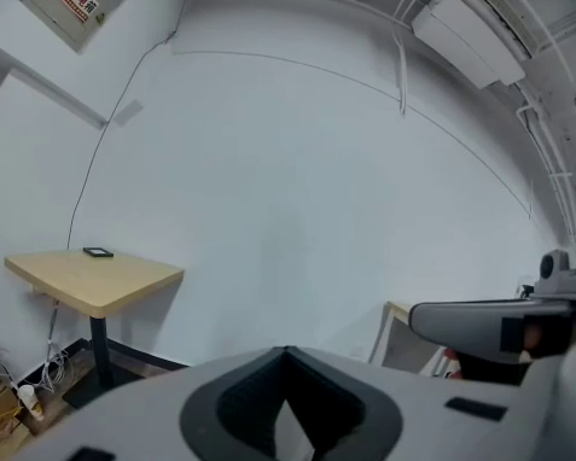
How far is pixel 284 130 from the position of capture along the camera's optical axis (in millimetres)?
885

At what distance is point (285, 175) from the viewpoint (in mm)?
880

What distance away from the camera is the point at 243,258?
843 mm

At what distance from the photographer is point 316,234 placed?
2.940ft

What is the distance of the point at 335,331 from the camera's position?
90.2 centimetres

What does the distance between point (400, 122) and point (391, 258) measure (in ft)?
2.799

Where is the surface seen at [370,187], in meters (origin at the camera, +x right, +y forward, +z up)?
(0.439, 0.945, 0.239)

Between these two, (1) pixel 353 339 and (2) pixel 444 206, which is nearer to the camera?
(1) pixel 353 339

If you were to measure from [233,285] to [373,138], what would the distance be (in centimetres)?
110.2

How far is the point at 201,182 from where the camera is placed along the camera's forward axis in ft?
2.694

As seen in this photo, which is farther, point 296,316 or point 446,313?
point 296,316

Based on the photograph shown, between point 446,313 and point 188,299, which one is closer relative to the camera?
point 446,313

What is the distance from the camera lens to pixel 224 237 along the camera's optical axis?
0.832 meters

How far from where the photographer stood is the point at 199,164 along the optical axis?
0.821m

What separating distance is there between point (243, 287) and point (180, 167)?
0.673 metres

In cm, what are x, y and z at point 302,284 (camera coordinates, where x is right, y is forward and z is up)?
(7.4, 88.1, -26.8)

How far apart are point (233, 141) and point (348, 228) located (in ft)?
2.348

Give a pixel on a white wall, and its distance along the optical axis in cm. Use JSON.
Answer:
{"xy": [294, 181], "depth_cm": 88.6}
